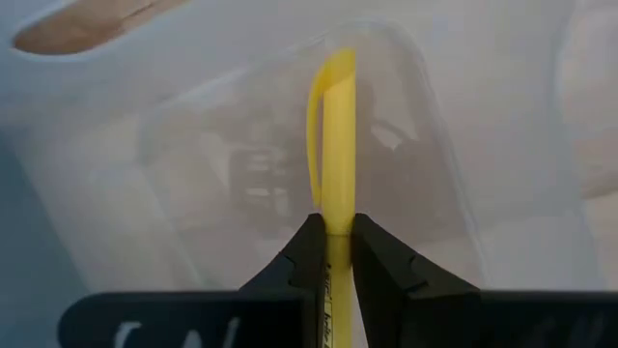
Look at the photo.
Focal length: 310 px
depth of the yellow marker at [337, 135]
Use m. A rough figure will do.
0.10

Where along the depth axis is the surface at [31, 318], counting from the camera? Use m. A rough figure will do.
0.16

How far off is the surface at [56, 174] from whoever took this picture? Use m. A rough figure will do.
0.14

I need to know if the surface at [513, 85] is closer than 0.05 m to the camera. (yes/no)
No.

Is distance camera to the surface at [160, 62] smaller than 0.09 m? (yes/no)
No.

